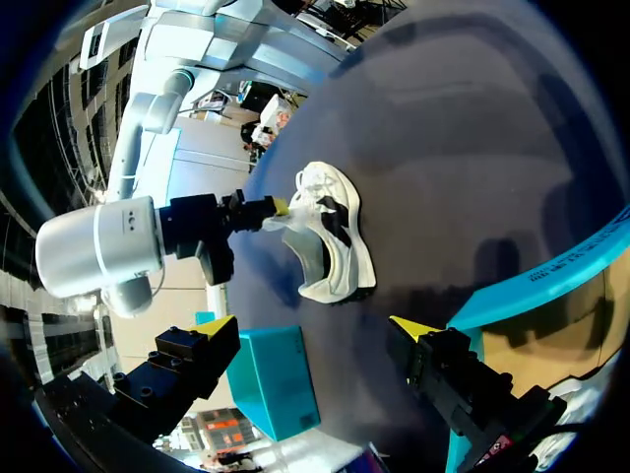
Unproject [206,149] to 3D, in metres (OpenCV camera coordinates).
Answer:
(-1.480, -1.276, 2.414)

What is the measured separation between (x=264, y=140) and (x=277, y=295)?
98.11 inches

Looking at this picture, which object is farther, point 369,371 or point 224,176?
point 224,176

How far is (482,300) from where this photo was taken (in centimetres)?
14.9

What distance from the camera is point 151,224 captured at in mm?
171

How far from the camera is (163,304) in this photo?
1.716 m

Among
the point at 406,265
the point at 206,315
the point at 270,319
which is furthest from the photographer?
the point at 206,315

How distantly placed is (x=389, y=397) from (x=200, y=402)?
8.956ft

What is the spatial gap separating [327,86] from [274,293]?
642mm

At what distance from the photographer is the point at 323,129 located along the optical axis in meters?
0.478

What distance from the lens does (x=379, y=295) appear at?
33.3 cm

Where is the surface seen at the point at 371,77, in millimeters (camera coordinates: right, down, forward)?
(134, -374, 352)

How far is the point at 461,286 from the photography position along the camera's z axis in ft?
0.737

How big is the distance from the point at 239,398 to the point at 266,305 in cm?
41.1

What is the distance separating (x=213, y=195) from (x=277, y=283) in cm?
41.1

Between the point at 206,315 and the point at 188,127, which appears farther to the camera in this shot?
the point at 188,127

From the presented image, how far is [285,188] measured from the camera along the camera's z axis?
23.71 inches

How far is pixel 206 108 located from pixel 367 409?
3562 mm

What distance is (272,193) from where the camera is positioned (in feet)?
2.206

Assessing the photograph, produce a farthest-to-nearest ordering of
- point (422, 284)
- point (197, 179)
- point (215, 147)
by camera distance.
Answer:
1. point (215, 147)
2. point (197, 179)
3. point (422, 284)

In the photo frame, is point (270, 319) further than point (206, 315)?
No

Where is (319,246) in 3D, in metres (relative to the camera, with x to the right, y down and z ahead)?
(0.012, 0.010, 0.382)

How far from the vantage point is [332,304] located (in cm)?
42.1
